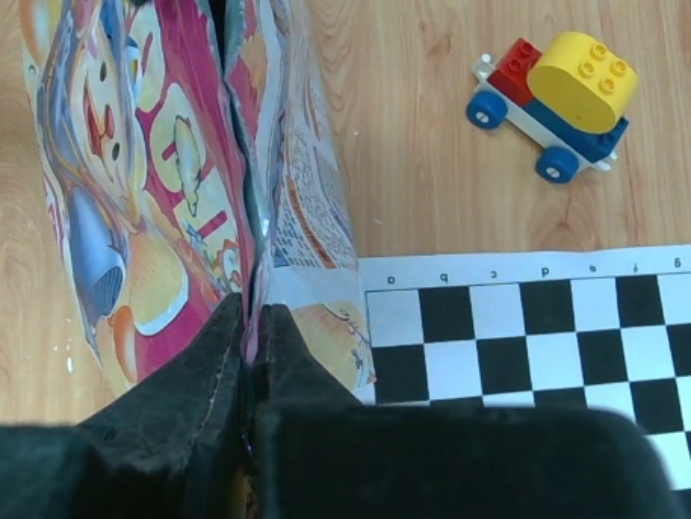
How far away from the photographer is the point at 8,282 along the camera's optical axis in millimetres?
379

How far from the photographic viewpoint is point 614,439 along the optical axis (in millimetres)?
36

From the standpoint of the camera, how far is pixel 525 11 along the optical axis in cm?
51.2

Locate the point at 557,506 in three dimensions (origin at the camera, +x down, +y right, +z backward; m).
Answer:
(0.012, 0.010, -0.033)

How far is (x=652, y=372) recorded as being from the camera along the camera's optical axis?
48.1 cm

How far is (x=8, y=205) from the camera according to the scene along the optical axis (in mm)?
386

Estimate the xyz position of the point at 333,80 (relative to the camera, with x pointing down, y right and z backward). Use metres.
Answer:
(-0.127, -0.010, -0.459)

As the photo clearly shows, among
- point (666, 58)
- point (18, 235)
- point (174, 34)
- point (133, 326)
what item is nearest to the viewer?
point (174, 34)

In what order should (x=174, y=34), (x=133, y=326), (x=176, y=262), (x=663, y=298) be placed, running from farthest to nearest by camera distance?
1. (x=663, y=298)
2. (x=133, y=326)
3. (x=176, y=262)
4. (x=174, y=34)

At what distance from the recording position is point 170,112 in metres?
0.16

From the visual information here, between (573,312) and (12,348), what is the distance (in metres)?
0.37

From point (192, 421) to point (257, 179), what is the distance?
0.07 m

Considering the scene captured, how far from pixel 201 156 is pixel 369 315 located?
0.29 metres

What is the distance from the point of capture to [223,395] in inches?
3.52

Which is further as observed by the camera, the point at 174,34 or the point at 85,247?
the point at 85,247

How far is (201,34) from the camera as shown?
13.6 cm

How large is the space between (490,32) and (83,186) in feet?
1.21

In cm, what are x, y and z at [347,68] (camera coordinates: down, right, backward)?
(-13.7, 0.0, -46.3)

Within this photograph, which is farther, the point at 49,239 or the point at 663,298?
the point at 663,298

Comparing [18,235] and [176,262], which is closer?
[176,262]

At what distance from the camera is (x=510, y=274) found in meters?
0.47

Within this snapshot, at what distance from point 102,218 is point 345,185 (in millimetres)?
236

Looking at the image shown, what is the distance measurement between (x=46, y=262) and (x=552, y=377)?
0.34 metres
